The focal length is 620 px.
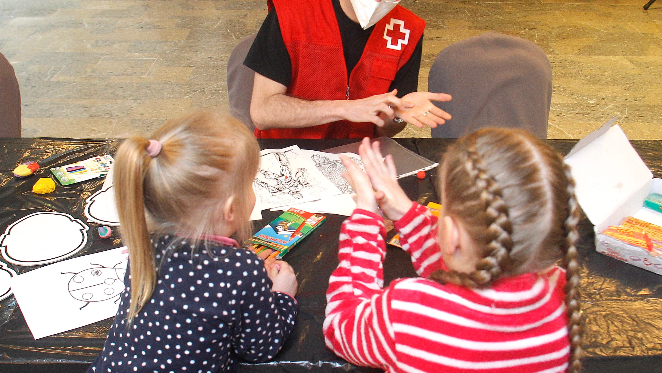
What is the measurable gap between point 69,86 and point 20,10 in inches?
82.5

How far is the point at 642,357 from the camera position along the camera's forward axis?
1.16 meters

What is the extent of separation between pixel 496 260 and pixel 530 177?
0.13 metres

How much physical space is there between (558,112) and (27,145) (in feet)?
10.2

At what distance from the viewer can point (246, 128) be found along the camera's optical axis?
117 centimetres

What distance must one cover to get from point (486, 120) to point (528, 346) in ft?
4.37

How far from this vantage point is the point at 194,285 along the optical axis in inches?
42.9

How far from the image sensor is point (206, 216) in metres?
1.12

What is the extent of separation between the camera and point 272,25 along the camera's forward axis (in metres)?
2.03

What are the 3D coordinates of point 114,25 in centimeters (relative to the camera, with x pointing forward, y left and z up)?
(535, 187, 139)

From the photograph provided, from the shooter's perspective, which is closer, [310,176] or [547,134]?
[310,176]

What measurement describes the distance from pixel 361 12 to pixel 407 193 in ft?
2.22

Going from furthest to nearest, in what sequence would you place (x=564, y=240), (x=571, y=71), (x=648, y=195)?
(x=571, y=71)
(x=648, y=195)
(x=564, y=240)

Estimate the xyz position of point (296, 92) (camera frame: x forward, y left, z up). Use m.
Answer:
(2.13, 0.12, 0.33)

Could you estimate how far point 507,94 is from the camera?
2.17 metres

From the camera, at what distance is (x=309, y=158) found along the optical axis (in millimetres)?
1802

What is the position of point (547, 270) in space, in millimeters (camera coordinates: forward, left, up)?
(1000, -352, -135)

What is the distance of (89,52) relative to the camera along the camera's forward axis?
4786 millimetres

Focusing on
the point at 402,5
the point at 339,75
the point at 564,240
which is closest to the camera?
the point at 564,240

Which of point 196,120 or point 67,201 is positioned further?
point 67,201

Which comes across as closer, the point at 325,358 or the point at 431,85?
the point at 325,358

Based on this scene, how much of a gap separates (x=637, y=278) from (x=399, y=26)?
1166mm

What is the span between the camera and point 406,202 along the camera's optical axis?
1.36m
